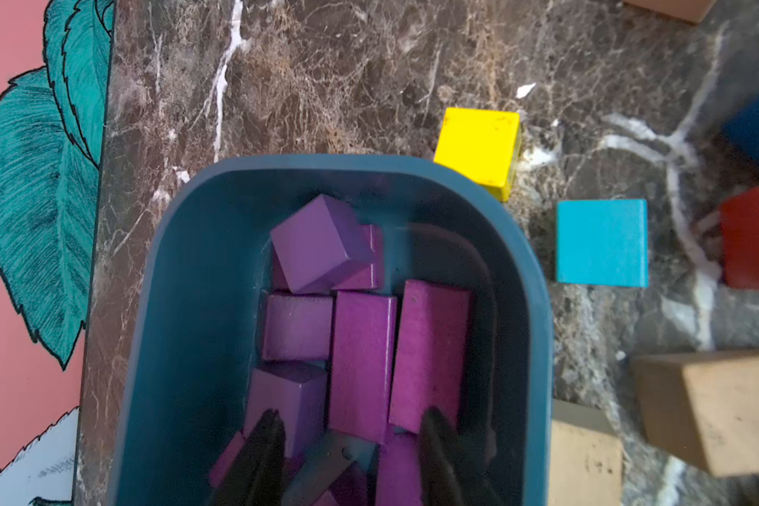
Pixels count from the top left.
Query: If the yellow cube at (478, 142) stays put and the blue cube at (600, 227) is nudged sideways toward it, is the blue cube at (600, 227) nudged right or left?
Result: left
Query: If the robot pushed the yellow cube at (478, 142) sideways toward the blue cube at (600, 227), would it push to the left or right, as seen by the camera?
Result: right
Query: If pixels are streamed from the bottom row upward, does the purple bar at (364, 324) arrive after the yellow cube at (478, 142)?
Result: no
